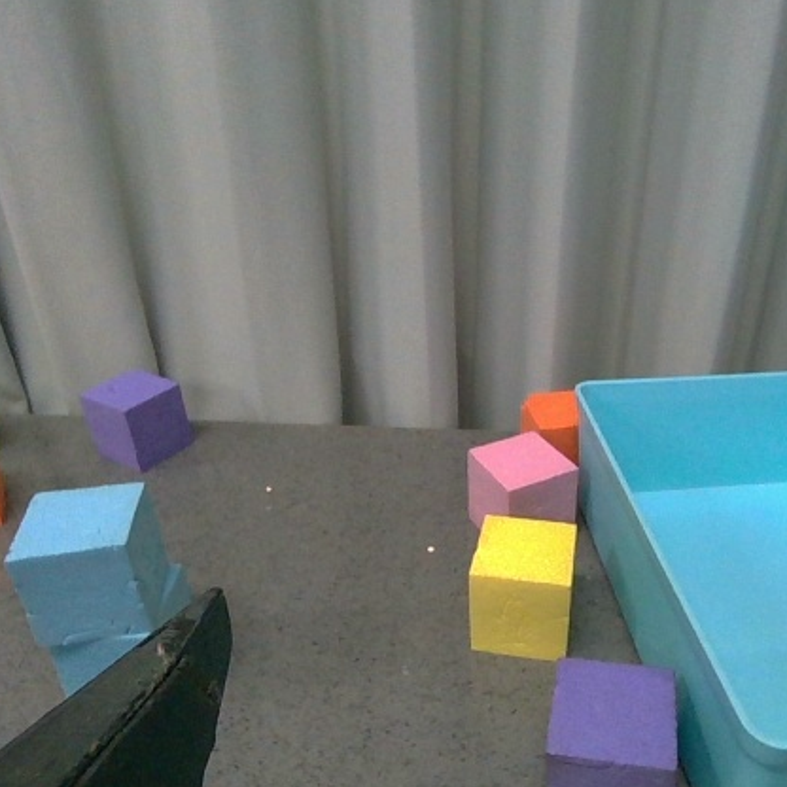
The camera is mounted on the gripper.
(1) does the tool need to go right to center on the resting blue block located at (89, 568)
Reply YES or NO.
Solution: NO
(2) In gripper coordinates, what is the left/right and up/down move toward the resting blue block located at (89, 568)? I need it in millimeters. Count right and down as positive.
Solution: -193, 171
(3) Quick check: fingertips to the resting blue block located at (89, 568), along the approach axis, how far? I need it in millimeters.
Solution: 213
